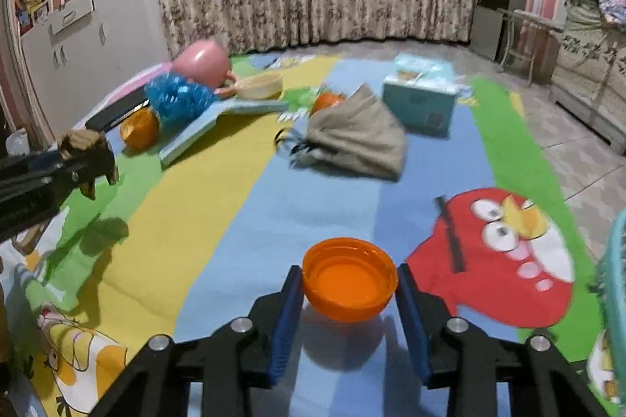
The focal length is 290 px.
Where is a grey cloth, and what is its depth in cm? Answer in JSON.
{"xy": [358, 136], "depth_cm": 22.3}
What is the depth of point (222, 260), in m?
0.163
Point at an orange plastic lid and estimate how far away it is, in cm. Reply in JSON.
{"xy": [351, 278], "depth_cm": 11.7}
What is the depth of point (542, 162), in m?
0.250
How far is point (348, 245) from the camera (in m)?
0.128
